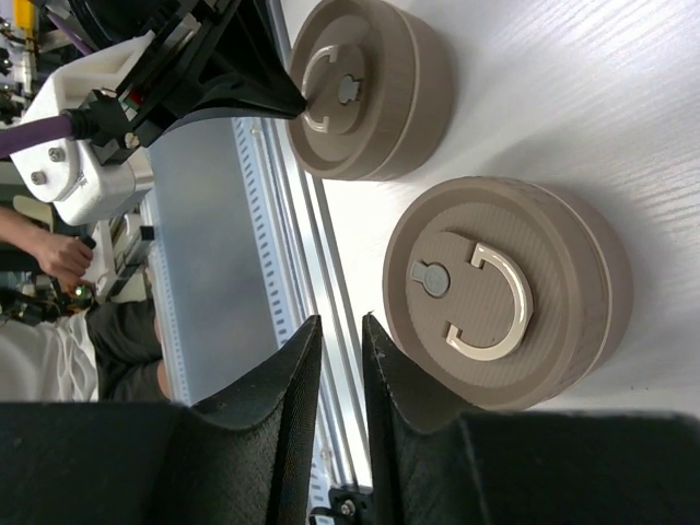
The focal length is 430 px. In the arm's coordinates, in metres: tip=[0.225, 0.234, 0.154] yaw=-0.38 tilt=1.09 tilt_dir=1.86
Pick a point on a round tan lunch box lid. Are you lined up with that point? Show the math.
Round tan lunch box lid: at (509, 273)
Spot straight below the gripper: (475, 297)
Gap right in the image ≈ 0.017 m
Gap up in the image ≈ 0.013 m
Image right, in the arm's axes = (cos(yaw), sin(yaw)) = (cos(-0.38), sin(-0.38)) = (0.929, -0.371)
Image up, in the arm's axes = (-sin(yaw), cos(yaw)) = (0.371, 0.929)
Move = gap right × image right + gap up × image up = 0.017 × (0.929, -0.371) + 0.013 × (0.371, 0.929) = (0.021, 0.006) m
New position = tip + move = (0.225, 0.234) + (0.021, 0.006) = (0.246, 0.240) m
Length of the move = √(0.021² + 0.006²) = 0.022 m
Lined up (within 0.02 m)? 0.022 ≥ 0.02, so no
